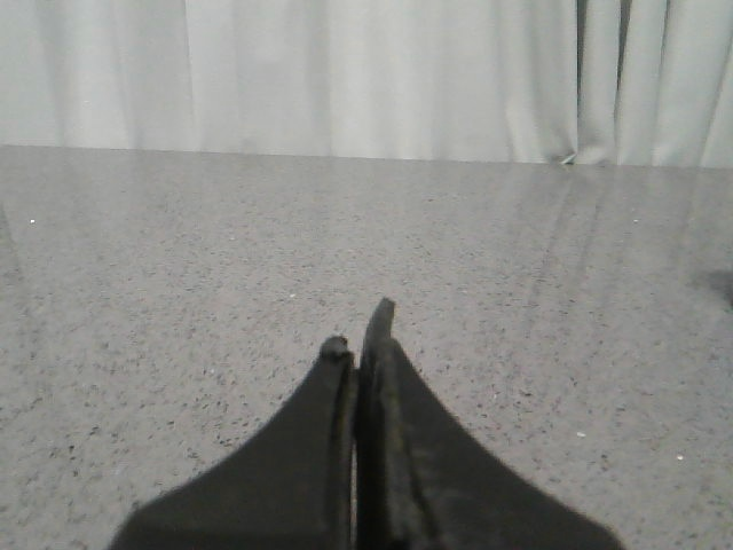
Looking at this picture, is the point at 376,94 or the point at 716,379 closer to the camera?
the point at 716,379

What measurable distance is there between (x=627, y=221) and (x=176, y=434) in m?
0.482

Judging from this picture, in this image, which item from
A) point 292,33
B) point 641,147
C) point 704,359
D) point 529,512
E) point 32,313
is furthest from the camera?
point 641,147

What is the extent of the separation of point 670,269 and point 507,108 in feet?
1.201

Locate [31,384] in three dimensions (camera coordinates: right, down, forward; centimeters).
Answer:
(-17.7, 7.1, 29.8)

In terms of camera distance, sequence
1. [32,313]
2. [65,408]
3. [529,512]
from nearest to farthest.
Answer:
1. [529,512]
2. [65,408]
3. [32,313]

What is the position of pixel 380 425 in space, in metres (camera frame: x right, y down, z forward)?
(0.002, 0.027, 0.087)

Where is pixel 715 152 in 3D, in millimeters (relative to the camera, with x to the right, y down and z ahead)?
(486, -135, 791)

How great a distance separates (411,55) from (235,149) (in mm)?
269

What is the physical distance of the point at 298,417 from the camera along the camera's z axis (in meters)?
0.085

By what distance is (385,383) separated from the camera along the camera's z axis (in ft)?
0.314

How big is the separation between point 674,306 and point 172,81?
634 mm

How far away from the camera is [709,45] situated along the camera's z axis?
73.2cm

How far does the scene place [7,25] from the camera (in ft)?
2.321

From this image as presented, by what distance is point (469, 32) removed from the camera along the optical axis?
0.719 meters

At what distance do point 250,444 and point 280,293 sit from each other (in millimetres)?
327

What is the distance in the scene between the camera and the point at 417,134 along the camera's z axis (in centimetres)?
77.4

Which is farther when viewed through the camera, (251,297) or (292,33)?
(292,33)

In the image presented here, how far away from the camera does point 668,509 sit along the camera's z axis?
0.767 feet

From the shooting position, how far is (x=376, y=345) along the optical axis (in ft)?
0.373

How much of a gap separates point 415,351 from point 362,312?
0.184ft

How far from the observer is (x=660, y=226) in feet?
1.844
